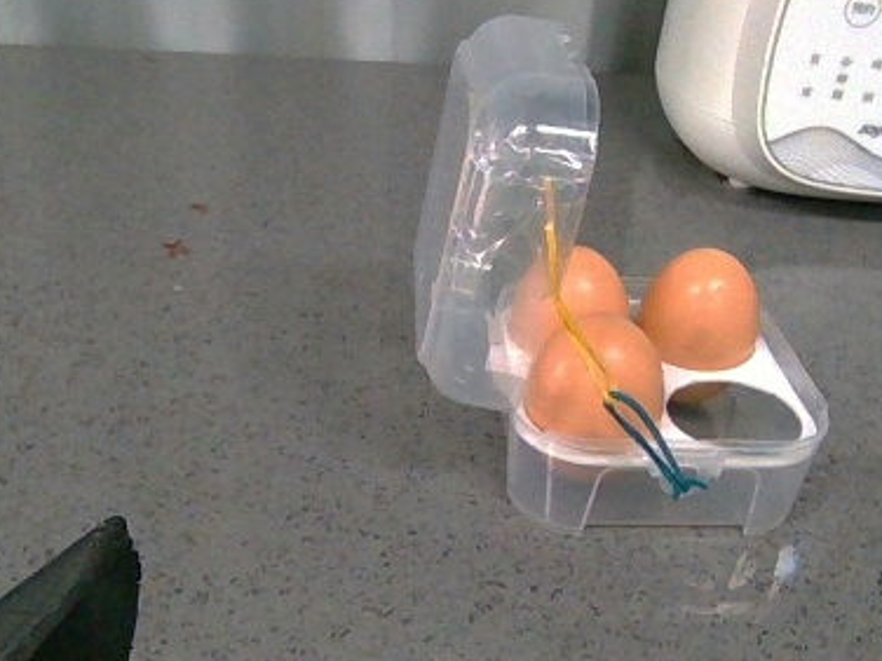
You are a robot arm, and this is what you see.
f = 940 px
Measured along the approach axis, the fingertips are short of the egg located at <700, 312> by 20 cm.
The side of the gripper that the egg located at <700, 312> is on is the right.
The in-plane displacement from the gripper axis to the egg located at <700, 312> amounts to 8 cm right and 7 cm down.
